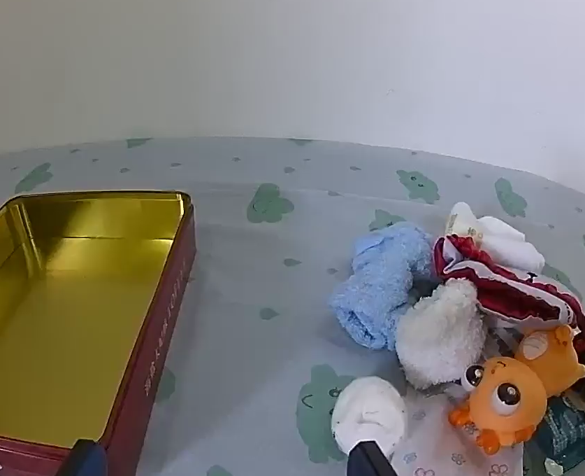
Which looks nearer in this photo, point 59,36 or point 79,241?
point 79,241

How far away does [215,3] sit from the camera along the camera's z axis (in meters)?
0.453

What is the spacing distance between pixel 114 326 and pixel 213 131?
33.5 centimetres

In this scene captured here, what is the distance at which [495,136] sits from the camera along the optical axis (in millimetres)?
526

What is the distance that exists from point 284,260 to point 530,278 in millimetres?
195

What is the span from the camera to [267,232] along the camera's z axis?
39.0 cm

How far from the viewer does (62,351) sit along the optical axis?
0.855ft

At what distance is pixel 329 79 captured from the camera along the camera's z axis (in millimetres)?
506

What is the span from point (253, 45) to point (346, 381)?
401mm

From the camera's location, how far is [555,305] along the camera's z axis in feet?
0.672

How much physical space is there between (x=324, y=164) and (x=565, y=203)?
0.341m

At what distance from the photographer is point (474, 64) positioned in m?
0.477

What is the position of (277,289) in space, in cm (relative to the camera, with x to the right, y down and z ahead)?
(-1.2, 3.9, 32.7)

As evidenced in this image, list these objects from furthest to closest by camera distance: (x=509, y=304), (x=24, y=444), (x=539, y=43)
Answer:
(x=539, y=43) > (x=509, y=304) > (x=24, y=444)

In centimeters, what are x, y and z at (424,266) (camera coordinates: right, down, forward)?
(9.4, 1.7, 29.5)

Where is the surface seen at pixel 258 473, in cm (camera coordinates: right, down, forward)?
(-1.6, 12.3, 20.1)

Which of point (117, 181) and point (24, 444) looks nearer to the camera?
point (24, 444)

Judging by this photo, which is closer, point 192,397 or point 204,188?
point 192,397

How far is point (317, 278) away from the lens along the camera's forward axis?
340 millimetres

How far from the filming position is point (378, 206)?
1.450 ft

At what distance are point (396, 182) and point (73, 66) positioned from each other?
43.4 cm

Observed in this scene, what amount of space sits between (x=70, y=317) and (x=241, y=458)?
17.3cm

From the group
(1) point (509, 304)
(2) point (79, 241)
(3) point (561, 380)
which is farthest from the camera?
(2) point (79, 241)
